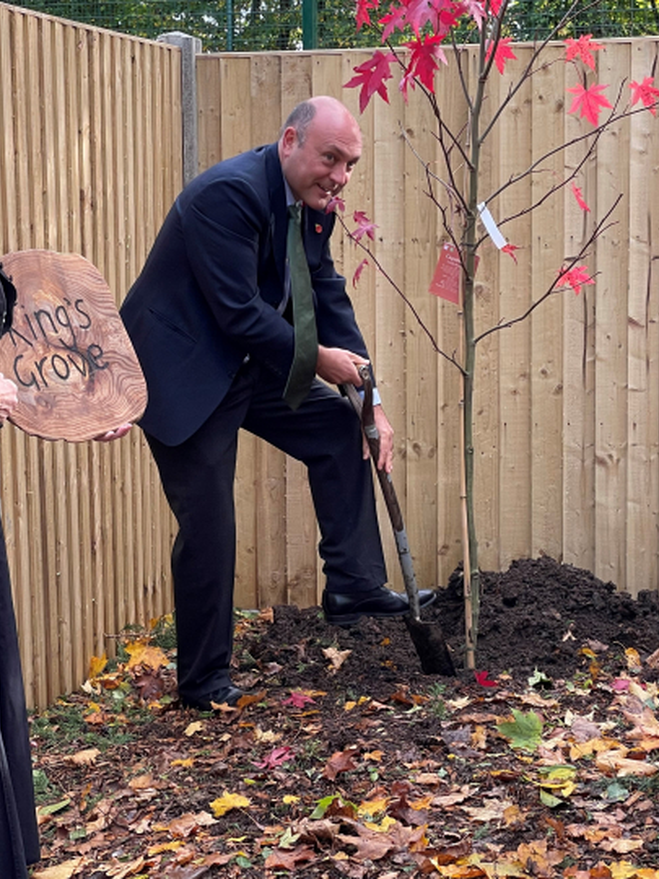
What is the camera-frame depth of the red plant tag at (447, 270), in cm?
477.3
